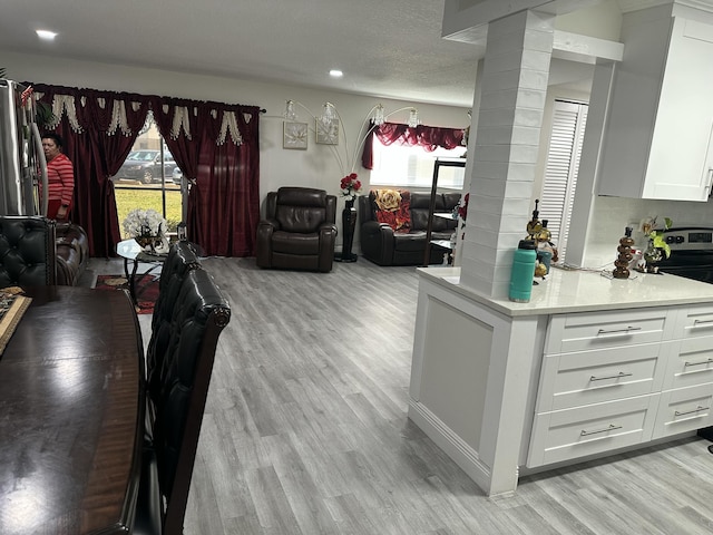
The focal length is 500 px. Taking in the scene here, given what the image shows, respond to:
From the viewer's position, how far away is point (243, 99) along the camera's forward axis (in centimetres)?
646

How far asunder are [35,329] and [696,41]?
3.19m

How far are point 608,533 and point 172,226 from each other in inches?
239

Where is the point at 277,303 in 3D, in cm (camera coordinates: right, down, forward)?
(-75, 35, 477)

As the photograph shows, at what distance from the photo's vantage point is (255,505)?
2002 millimetres

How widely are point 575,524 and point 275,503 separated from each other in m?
1.21

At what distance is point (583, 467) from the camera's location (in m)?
2.40

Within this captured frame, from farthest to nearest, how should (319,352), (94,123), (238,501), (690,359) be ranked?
1. (94,123)
2. (319,352)
3. (690,359)
4. (238,501)

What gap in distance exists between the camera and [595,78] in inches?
109

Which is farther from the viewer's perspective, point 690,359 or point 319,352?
point 319,352

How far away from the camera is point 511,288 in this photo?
2094 millimetres

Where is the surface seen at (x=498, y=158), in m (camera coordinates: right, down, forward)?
(0.60, -0.46, 2.11)

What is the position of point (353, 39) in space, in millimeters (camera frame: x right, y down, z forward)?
(-21, -1746, 3807)

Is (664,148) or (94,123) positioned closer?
(664,148)

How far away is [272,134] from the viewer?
265 inches

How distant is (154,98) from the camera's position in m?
5.93

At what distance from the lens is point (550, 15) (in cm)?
198

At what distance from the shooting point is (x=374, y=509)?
6.62 feet

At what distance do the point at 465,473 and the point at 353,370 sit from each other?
1200 mm

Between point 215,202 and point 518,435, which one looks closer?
point 518,435

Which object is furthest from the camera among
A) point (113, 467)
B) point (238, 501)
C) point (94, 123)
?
point (94, 123)

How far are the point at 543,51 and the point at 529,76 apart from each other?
4.5 inches

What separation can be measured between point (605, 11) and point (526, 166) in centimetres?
119
